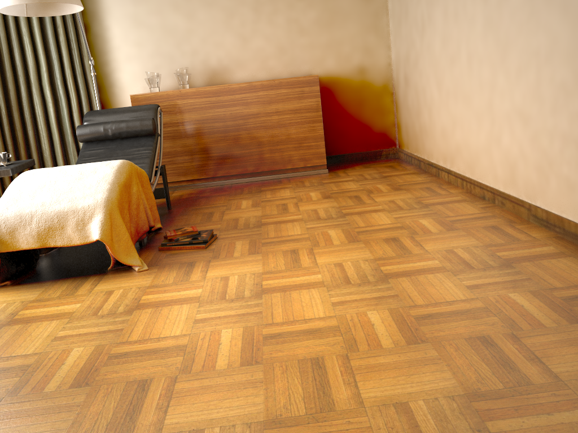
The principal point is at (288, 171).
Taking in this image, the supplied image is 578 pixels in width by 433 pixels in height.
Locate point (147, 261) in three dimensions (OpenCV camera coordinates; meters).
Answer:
(-0.74, 0.47, 2.62)

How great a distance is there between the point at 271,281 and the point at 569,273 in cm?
119

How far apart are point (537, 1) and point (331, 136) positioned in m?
2.79

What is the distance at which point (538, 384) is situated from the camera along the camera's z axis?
129 cm

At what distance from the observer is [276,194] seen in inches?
155

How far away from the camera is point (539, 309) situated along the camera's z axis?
5.51ft

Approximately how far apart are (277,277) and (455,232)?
0.99m

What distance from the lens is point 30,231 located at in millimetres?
2392

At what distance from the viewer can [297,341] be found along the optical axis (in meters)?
1.64

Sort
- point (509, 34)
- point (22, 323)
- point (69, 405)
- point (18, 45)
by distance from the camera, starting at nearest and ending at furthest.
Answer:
point (69, 405), point (22, 323), point (509, 34), point (18, 45)

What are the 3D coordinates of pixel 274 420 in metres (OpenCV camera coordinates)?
(-0.04, 0.63, 1.26)

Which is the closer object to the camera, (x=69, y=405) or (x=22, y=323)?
(x=69, y=405)

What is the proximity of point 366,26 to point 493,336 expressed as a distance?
380 cm

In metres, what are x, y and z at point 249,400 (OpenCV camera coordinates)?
(-0.11, 0.62, 1.35)

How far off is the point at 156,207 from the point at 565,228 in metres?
2.30

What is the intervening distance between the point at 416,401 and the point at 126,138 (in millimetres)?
3044

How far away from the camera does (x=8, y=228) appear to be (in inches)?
94.3

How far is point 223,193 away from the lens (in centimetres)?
417

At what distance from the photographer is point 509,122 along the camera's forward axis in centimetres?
271

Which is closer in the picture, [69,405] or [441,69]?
[69,405]

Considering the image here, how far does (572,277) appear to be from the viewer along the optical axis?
190 cm

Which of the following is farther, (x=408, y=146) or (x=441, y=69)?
(x=408, y=146)

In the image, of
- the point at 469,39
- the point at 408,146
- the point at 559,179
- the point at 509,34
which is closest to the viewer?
the point at 559,179
